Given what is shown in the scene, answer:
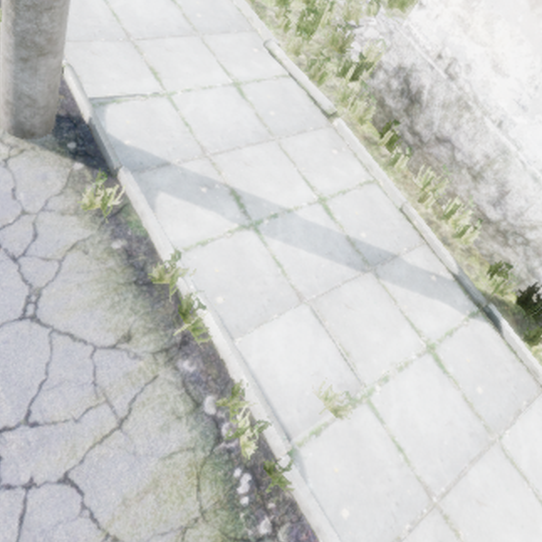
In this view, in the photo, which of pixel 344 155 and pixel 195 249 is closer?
pixel 195 249

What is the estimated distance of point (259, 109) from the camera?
6683mm

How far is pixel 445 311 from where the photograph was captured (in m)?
6.10

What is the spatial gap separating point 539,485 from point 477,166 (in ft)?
11.1

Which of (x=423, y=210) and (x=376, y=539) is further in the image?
(x=423, y=210)

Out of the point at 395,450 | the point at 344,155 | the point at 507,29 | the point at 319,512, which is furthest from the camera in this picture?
the point at 344,155

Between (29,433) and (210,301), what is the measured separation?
5.64 feet

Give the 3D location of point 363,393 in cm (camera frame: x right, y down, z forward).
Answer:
(87, 107, 522)

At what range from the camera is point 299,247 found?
580 centimetres

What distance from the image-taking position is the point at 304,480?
465cm

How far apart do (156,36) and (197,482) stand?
17.2 ft

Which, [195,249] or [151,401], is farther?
[195,249]

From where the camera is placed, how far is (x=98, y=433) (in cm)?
428

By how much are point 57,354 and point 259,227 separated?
228 cm

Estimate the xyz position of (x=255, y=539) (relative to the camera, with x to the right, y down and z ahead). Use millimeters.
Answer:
(-89, 1862, 4332)

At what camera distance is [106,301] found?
4764mm

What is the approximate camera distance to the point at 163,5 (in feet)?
23.2

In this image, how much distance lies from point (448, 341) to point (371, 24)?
18.5ft

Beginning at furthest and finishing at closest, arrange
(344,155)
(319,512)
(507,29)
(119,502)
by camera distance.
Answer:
(344,155), (507,29), (319,512), (119,502)

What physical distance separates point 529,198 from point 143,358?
14.8 feet

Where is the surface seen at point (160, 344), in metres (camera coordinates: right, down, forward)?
(-0.91, 0.56, 4.75)

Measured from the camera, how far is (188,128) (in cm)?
608

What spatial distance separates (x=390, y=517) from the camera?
4.76 meters
